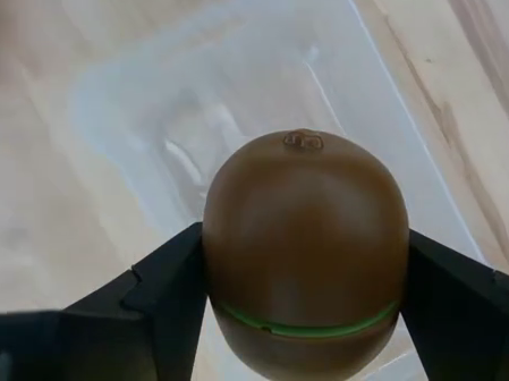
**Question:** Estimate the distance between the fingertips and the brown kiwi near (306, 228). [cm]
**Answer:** Roughly 3.3 cm.

